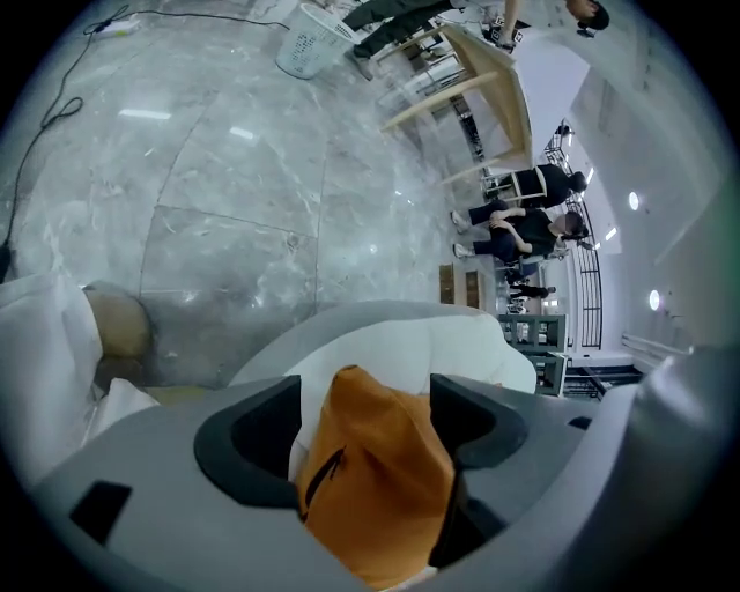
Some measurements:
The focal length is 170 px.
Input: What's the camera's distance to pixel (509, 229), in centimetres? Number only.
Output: 112.9
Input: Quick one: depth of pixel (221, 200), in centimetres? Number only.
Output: 29.9
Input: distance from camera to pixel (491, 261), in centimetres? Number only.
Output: 140.8
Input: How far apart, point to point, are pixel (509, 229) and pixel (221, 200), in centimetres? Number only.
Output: 171.0
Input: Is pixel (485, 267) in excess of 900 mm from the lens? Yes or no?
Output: Yes.
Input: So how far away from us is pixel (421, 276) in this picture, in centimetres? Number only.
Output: 91.7
